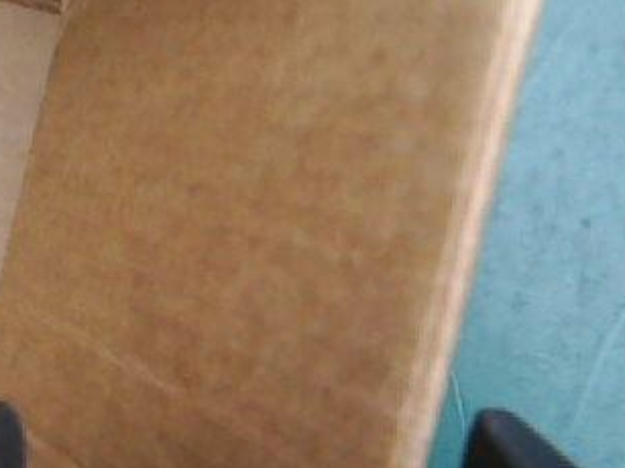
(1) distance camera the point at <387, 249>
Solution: 10.0 cm
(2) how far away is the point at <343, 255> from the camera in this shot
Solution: 10.4 cm
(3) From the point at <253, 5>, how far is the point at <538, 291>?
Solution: 10.3 cm
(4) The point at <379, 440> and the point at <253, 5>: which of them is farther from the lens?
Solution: The point at <253, 5>
